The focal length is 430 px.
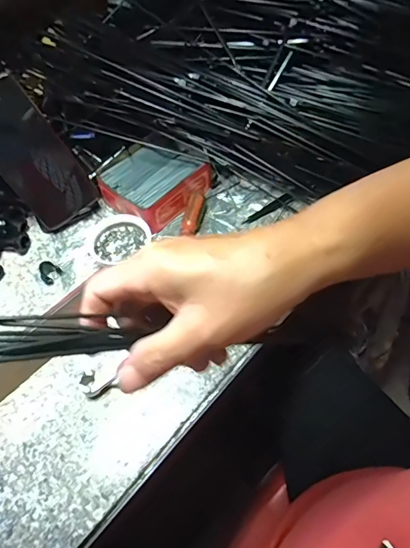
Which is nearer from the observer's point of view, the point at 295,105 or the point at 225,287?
the point at 225,287

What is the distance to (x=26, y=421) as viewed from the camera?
1.368 ft

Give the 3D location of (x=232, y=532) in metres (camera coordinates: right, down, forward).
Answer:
(0.059, 0.550, 0.917)

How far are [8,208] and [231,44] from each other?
0.353 metres

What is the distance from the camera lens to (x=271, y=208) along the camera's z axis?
0.556 meters

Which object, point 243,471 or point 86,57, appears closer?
point 86,57

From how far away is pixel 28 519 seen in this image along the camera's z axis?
370 mm

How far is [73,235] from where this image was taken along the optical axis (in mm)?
551

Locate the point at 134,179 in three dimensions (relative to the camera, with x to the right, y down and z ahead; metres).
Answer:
(-0.090, -0.121, 0.553)

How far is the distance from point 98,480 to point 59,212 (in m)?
0.842

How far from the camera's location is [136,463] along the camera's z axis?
0.391m

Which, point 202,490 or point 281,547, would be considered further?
point 202,490

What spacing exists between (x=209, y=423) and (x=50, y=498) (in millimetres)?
615

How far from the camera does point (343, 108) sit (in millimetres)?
529

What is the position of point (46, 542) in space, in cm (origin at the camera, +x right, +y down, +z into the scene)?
(-13.2, 22.4, 36.0)

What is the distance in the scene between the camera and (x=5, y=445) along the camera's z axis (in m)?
0.406

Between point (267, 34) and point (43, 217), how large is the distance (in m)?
0.754

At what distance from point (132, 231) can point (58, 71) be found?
0.810 feet

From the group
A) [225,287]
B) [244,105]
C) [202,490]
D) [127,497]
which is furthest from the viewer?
[202,490]

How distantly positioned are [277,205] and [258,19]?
240 mm

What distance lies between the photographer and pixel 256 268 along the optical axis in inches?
8.11

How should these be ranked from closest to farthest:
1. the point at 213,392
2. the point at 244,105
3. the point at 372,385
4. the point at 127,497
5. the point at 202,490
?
the point at 127,497 < the point at 213,392 < the point at 244,105 < the point at 372,385 < the point at 202,490

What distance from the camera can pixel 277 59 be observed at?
1.769ft
